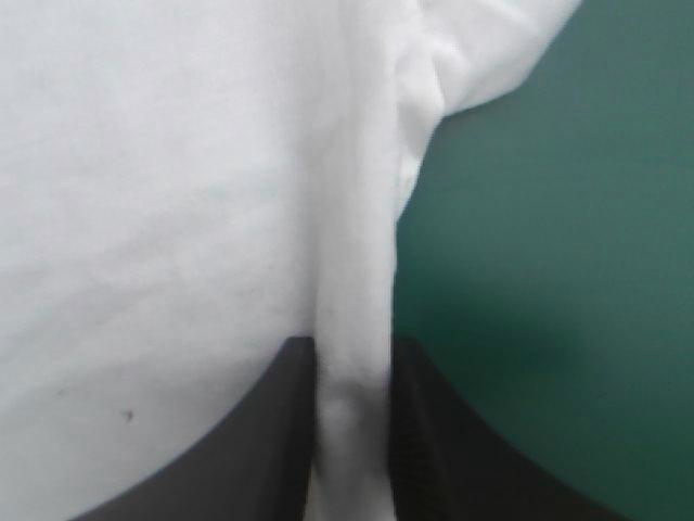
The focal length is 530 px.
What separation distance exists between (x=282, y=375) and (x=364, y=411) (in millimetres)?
25

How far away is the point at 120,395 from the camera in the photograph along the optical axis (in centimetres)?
11.6

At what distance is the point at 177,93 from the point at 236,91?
0.012 m

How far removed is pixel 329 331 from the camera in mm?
113

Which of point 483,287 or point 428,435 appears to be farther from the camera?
point 483,287

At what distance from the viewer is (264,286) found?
0.115 metres

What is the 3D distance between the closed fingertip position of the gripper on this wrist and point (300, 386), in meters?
0.029

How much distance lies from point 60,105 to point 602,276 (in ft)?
0.386

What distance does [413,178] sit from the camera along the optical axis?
0.112 metres

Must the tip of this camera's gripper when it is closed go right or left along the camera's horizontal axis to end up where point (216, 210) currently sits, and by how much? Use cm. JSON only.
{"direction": "left", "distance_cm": 2.9}

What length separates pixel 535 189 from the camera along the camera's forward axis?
11.2 centimetres

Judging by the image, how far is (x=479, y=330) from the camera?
0.116 meters

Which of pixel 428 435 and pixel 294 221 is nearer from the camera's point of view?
pixel 428 435

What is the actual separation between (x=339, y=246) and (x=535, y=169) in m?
0.043

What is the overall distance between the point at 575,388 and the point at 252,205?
8.1cm

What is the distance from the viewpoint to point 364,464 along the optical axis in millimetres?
115

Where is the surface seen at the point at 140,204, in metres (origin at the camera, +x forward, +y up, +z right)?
(0.112, 0.006, -0.043)

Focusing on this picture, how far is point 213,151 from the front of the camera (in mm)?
111

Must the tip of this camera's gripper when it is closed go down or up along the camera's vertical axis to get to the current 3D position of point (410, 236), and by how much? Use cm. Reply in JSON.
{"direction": "up", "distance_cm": 3.2}

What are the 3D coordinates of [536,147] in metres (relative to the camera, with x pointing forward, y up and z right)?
(0.110, 0.018, 0.039)

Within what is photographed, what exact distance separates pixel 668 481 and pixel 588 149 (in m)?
0.078

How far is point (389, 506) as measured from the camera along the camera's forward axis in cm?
11.7

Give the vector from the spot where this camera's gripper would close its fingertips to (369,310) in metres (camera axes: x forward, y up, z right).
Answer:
(-0.014, 0.017, 0.003)

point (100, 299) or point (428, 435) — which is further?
point (100, 299)

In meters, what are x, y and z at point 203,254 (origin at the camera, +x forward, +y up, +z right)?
(0.114, -0.004, -0.030)
